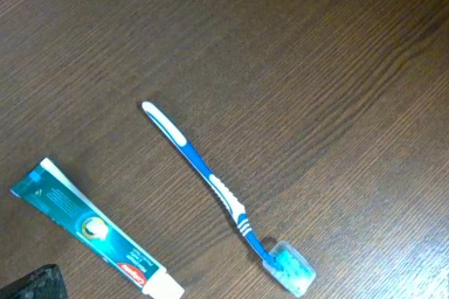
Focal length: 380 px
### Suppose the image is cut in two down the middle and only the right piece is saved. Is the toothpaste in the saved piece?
No

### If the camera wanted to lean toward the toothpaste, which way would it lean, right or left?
Left

